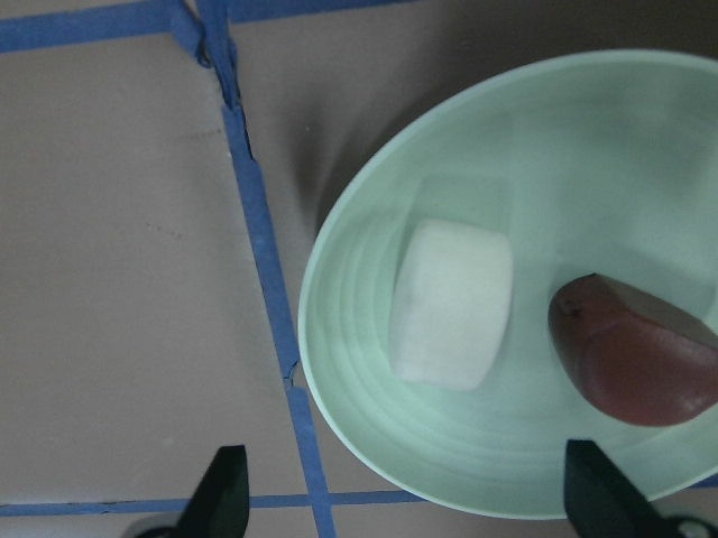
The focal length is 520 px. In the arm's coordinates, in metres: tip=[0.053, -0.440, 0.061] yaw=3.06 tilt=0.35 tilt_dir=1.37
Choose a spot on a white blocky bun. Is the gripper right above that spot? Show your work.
White blocky bun: pixel (452, 302)
Spot straight below the gripper: (398, 336)
Error right in the picture ≈ 0.017 m
Error up in the picture ≈ 0.039 m
Picture right, in the arm's axes = (cos(yaw), sin(yaw)) = (cos(3.06), sin(3.06)) = (-0.997, 0.082)
Picture up, in the arm's axes = (-sin(yaw), cos(yaw)) = (-0.082, -0.997)
Move = error right × picture right + error up × picture up = 0.017 × (-0.997, 0.082) + 0.039 × (-0.082, -0.997) = (-0.020, -0.037) m
Goal = tip + move = (0.053, -0.440) + (-0.020, -0.037) = (0.033, -0.477) m
Length of the move = √((-0.020)² + (-0.037)²) = 0.042 m
Lined up (within 0.02 m)? 0.042 ≥ 0.02, so no
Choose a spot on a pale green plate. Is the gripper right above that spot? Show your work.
Pale green plate: pixel (561, 167)
Spot straight below the gripper: (398, 336)
Error right in the picture ≈ 0.055 m
Error up in the picture ≈ 0.074 m
Picture right, in the arm's axes = (cos(yaw), sin(yaw)) = (cos(3.06), sin(3.06)) = (-0.997, 0.082)
Picture up, in the arm's axes = (-sin(yaw), cos(yaw)) = (-0.082, -0.997)
Move = error right × picture right + error up × picture up = 0.055 × (-0.997, 0.082) + 0.074 × (-0.082, -0.997) = (-0.061, -0.069) m
Goal = tip + move = (0.053, -0.440) + (-0.061, -0.069) = (-0.008, -0.509) m
Length of the move = √((-0.061)² + (-0.069)²) = 0.092 m
Lined up (within 0.02 m)? 0.092 ≥ 0.02, so no
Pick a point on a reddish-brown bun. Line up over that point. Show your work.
Reddish-brown bun: pixel (634, 359)
Spot straight below the gripper: (398, 336)
Error right in the picture ≈ 0.077 m
Error up in the picture ≈ 0.018 m (as if seen from straight overhead; perspective puts the point's pixel below the landing spot)
Picture right, in the arm's axes = (cos(yaw), sin(yaw)) = (cos(3.06), sin(3.06)) = (-0.997, 0.082)
Picture up, in the arm's axes = (-sin(yaw), cos(yaw)) = (-0.082, -0.997)
Move = error right × picture right + error up × picture up = 0.077 × (-0.997, 0.082) + 0.018 × (-0.082, -0.997) = (-0.078, -0.012) m
Goal = tip + move = (0.053, -0.440) + (-0.078, -0.012) = (-0.025, -0.452) m
Length of the move = √((-0.078)² + (-0.012)²) = 0.079 m
Lined up already (within 0.02 m)? 0.079 ≥ 0.02, so no
